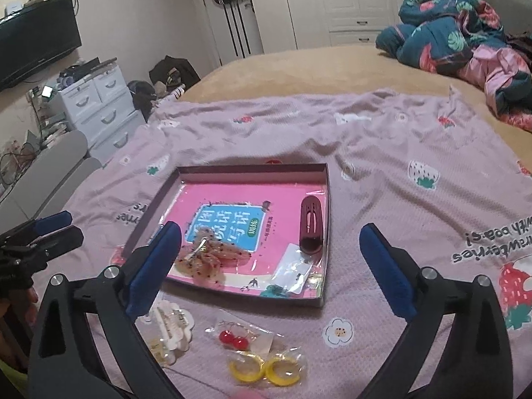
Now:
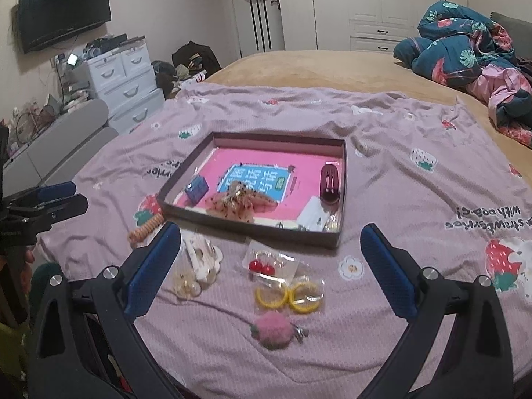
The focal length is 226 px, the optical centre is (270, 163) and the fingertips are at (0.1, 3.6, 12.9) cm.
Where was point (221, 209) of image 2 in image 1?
[189, 266]
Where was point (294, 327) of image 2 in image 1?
out of view
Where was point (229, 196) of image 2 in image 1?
[193, 253]
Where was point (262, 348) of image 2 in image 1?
out of view
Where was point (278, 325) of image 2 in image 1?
out of view
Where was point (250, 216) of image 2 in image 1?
[220, 274]
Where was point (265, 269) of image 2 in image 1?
[237, 342]
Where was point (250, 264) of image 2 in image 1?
[220, 336]
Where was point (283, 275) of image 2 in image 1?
[257, 348]
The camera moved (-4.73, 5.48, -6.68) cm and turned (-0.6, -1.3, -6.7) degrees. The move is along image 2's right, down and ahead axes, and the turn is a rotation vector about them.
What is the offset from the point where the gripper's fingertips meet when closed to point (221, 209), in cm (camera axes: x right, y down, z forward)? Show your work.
In image 1: (189, 266)
Lens distortion: too large to triangulate
Estimated depth ≈ 34.6 cm
Right of the camera ≈ -7.7 cm
Down from the camera ≈ 7.3 cm
From the fingertips = (right, down, depth) - fingertips = (-7.7, 7.3, 34.6) - (0.1, 3.6, 12.9) = (-7.8, 3.7, 21.7) cm
Would closing now pinch that exact spot? no
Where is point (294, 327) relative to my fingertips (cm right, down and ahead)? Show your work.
In image 1: out of view, so can't triangulate
Estimated depth ≈ 19.1 cm
Right of the camera ≈ 2.5 cm
Down from the camera ≈ 17.4 cm
From the fingertips = (right, down, depth) - fingertips = (2.5, 17.4, 19.1) - (0.1, 3.6, 12.9) = (2.4, 13.8, 6.2) cm
Would closing now pinch that exact spot? no
